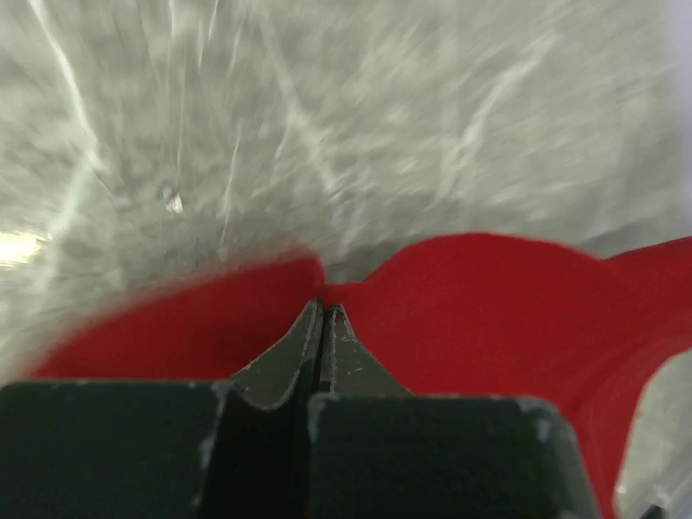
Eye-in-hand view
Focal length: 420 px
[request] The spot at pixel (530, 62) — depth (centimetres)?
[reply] The depth is 37.3 cm.
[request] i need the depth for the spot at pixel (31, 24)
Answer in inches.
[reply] Somewhere near 7.3 in.
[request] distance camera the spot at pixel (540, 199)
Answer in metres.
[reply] Roughly 0.380 m from the viewpoint.
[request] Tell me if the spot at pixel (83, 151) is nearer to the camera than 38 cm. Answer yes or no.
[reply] Yes
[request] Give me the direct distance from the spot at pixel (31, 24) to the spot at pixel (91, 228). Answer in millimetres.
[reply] The distance is about 93 mm.
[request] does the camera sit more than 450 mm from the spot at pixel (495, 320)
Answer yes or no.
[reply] No
